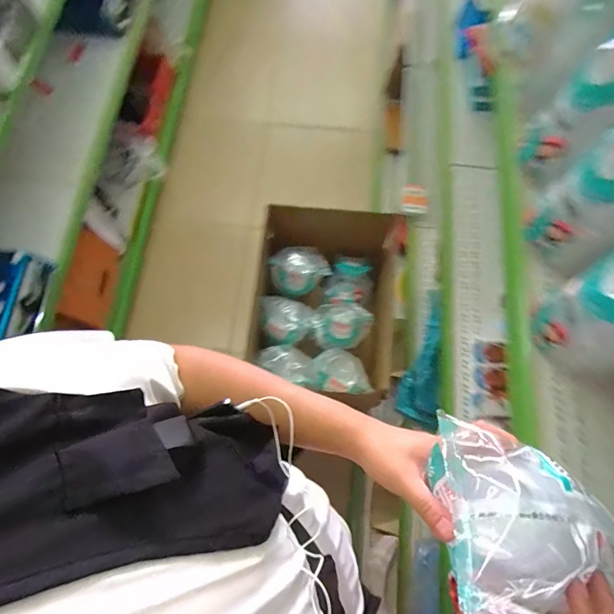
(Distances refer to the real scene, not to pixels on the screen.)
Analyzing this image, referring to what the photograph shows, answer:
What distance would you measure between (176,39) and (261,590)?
2900 mm

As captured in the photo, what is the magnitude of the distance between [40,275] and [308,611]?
3.930 ft

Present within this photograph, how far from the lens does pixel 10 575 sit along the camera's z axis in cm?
16.1

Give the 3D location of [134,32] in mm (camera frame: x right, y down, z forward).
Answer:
(-805, -1264, 1825)

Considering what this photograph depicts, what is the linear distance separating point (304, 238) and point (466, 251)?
38.9 cm

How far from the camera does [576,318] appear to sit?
18.82 inches

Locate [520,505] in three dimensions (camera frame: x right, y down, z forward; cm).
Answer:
(15.2, 14.3, 28.0)

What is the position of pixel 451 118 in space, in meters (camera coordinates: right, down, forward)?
(0.413, -0.541, 1.174)

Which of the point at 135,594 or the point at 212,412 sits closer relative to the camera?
the point at 135,594

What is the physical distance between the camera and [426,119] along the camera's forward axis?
5.096ft

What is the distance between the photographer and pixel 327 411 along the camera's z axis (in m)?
0.409

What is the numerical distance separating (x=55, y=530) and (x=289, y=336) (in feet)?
2.502

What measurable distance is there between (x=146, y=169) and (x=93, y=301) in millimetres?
838

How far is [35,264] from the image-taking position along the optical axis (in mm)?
1123

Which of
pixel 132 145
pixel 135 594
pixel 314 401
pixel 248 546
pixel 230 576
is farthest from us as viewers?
pixel 132 145

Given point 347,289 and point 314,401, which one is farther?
point 347,289

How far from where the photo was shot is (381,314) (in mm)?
962

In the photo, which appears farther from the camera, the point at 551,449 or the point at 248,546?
the point at 551,449

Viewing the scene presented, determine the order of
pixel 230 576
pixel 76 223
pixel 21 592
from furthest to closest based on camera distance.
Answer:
pixel 76 223
pixel 230 576
pixel 21 592

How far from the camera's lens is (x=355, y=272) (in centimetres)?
107.0

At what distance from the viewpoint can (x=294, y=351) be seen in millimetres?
908

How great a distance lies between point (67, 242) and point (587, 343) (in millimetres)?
1607

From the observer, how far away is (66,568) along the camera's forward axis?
0.175 metres
